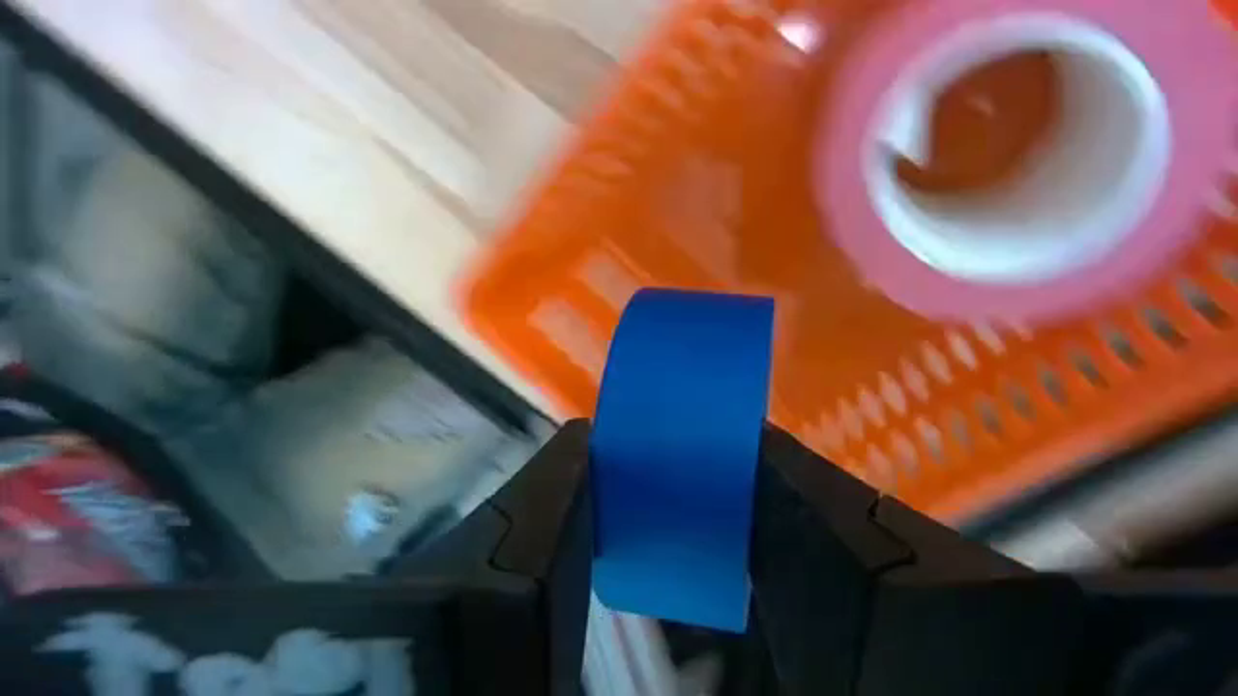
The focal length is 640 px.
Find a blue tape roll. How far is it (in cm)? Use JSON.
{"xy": [676, 445], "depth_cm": 9.0}
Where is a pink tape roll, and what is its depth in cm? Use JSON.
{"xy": [1006, 144], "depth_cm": 14.2}
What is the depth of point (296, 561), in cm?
58.3
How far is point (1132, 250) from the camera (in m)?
0.10
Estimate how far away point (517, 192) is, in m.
0.19
